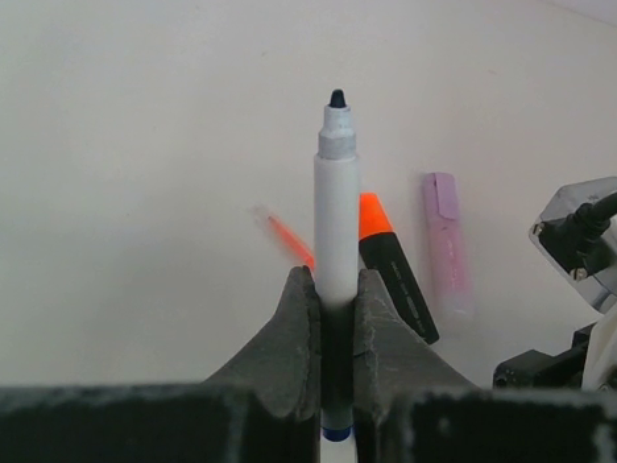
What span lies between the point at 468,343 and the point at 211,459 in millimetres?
335

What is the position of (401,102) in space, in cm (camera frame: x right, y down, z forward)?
(7.8, -10.9, 46.8)

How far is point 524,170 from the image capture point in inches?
17.94

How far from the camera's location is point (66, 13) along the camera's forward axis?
0.430 meters

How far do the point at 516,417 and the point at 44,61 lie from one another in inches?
16.92

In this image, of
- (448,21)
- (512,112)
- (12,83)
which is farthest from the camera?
(448,21)

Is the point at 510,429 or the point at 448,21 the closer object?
the point at 510,429

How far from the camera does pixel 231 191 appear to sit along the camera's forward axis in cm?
37.0

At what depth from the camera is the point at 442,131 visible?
1.507 feet

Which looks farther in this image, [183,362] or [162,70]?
[162,70]

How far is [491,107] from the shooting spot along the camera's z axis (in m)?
0.496

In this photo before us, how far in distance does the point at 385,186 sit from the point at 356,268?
0.299 meters

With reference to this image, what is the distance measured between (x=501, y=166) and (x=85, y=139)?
31.1 cm

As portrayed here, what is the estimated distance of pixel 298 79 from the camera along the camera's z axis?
45.1cm

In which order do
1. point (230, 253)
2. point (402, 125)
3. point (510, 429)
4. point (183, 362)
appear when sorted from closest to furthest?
point (510, 429), point (183, 362), point (230, 253), point (402, 125)

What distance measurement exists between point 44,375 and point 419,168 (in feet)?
0.926

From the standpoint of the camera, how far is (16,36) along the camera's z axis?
403mm

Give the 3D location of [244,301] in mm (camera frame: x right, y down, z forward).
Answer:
(-36, 39, 326)

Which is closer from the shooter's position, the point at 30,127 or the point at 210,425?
the point at 210,425

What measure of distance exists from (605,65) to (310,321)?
0.622 metres

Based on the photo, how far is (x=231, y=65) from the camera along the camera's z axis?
0.440 metres

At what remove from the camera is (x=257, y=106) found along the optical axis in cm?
42.2

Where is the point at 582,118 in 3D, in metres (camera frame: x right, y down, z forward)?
(0.263, -0.109, 0.522)
